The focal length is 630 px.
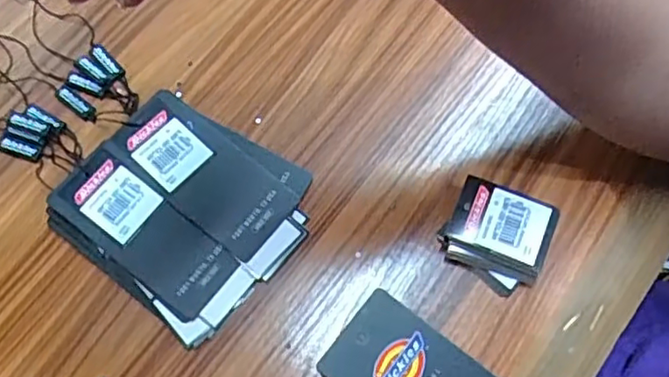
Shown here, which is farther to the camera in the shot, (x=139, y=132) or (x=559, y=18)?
(x=139, y=132)

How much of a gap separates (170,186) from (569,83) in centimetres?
21.8

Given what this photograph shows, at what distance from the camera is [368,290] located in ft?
1.17

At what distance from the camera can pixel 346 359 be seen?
29.6 centimetres

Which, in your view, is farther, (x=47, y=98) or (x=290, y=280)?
(x=47, y=98)

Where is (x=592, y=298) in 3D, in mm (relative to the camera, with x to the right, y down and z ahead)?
(142, 61, 348)

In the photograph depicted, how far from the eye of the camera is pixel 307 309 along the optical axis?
1.149 ft

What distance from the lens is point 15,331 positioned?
0.35 meters

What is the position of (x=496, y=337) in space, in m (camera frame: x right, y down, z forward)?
(0.087, 0.080, 0.342)

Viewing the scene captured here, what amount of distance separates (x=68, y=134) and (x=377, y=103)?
0.19m

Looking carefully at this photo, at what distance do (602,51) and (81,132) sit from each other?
297mm

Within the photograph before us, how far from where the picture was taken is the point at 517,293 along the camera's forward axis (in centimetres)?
34.8

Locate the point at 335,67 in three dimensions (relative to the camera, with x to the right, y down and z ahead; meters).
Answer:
(0.001, -0.076, 0.398)

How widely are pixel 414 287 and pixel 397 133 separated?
0.307 ft

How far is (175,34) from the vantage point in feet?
1.32

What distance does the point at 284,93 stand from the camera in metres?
0.40

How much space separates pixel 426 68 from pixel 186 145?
0.15m

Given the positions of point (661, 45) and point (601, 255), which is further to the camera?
point (601, 255)

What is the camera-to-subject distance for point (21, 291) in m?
0.36

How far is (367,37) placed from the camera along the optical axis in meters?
0.40

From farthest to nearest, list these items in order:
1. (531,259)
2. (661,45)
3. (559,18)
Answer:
(531,259), (661,45), (559,18)

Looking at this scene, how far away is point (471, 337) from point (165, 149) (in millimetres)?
202

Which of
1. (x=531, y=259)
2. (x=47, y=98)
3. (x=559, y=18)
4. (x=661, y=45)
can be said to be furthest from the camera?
(x=47, y=98)
